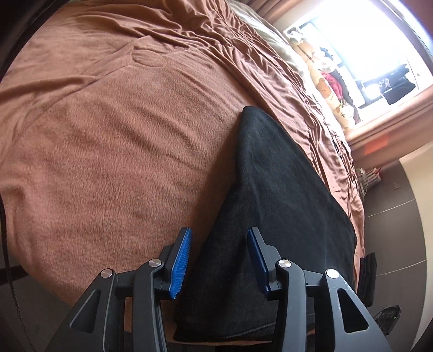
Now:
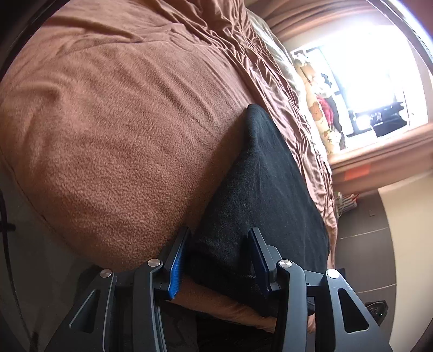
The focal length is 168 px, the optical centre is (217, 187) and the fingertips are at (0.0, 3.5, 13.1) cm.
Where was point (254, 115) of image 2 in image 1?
[248, 125]
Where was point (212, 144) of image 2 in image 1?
[197, 182]
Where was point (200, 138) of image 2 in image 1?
[181, 180]
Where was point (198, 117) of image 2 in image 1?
[176, 152]
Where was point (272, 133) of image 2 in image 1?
[275, 137]
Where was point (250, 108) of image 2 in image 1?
[244, 115]
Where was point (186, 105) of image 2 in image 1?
[159, 143]
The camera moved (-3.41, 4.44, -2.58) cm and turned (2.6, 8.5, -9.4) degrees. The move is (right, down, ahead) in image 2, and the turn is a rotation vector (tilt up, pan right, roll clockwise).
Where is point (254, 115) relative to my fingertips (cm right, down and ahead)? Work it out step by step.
Match in image 1: (248, 125)
Lens distortion: too large to triangulate
Depth by eye ≈ 24.3 cm
Right of the camera ≈ 5.9 cm
Down from the camera ≈ -11.4 cm
From the fingertips = (right, down, depth) − fingertips = (5.9, -11.4, 24.3) − (0.0, 3.5, 13.1) = (5.9, -14.9, 11.2) cm
Between the fingers? no
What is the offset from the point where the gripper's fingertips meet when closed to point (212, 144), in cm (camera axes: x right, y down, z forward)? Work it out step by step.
Match in image 1: (197, 182)
Lens distortion: small
Without the rotation = (197, 182) rotated by (-2.6, -8.5, 9.4) degrees = (172, 184)
Shift in x = 172 − 212 = -40 px
Pixels from centre = 172 − 217 = -45 px
Depth = (focal length × move right − pixels from centre × move ahead) / shift = (168 × (-3.41) − (-45) × (-2.58)) / (-40) = (-572.88 − 116.1) / (-40) = -688.98 / (-40) = 17.2 cm
Right of the camera = (x − centre x) × depth / focal length = (212 − 217) × 17.2 / 168 = -0.5 cm
Down from the camera = (y − centre y) × depth / focal length = (144 − 187) × 17.2 / 168 = -4.4 cm
From the fingertips = (right, down, depth) − fingertips = (-0.5, -4.4, 17.2) − (0.0, 3.5, 13.1) = (-0.5, -7.9, 4.1) cm
Between the fingers? no
